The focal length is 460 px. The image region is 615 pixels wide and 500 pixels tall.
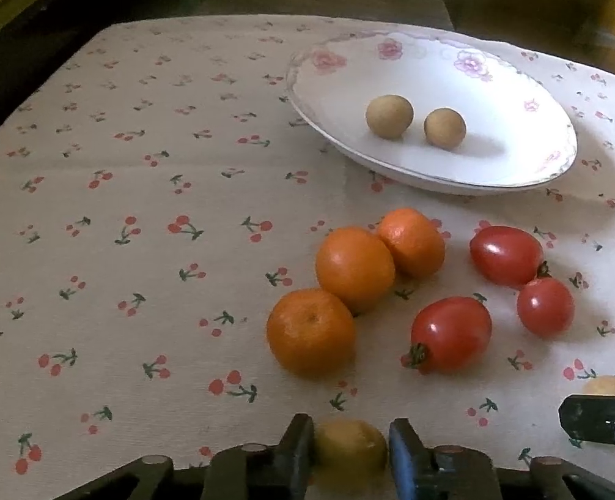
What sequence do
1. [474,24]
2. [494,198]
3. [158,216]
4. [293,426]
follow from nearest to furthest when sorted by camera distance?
[293,426] < [158,216] < [494,198] < [474,24]

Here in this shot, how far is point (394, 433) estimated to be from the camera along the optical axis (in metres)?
0.126

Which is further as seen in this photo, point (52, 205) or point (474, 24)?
point (474, 24)

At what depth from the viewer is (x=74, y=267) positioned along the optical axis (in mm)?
205

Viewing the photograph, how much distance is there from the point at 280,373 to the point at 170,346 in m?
0.048

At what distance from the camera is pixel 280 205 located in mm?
236

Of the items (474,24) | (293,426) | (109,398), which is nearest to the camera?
(293,426)

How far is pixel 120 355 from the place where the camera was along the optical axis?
179 mm

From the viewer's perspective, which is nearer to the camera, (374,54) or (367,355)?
(367,355)

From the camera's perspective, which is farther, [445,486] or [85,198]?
[85,198]

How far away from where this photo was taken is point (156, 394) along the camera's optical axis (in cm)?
16.9

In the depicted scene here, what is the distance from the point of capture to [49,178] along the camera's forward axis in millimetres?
242

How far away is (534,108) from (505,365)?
0.195 meters

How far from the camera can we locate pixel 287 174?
25.1 centimetres

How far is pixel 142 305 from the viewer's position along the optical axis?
19.5 cm

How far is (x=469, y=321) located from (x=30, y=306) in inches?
7.76

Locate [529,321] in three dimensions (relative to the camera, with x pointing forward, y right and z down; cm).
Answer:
(18.6, 9.9, 3.0)

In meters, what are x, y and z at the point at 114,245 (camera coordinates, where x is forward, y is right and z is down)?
(0.214, -0.096, -0.005)

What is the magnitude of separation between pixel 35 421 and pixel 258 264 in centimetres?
12.3

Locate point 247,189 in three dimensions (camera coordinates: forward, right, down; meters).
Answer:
(0.243, -0.032, -0.033)

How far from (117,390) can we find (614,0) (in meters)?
1.429

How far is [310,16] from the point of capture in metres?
0.398

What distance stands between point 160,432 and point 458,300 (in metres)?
0.129
